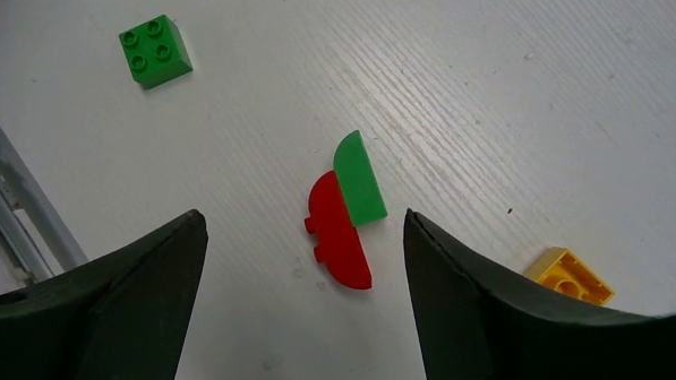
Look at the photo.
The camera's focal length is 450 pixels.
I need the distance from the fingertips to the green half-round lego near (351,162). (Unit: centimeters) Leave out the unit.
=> 8.6
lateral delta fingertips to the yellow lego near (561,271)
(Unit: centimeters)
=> right by 12.9
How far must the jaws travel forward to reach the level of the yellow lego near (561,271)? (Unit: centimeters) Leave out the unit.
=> 2.3
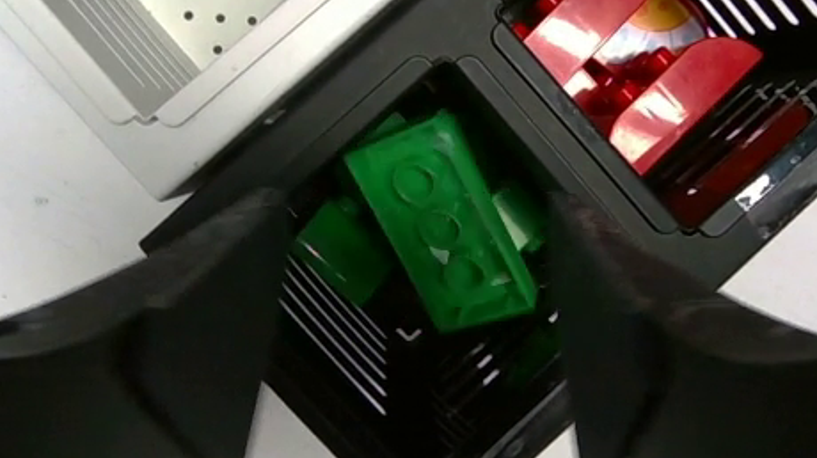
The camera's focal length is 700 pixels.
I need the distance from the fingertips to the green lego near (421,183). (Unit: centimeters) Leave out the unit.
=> 3.3
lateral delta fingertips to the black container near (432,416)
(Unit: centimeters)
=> right by 0.3
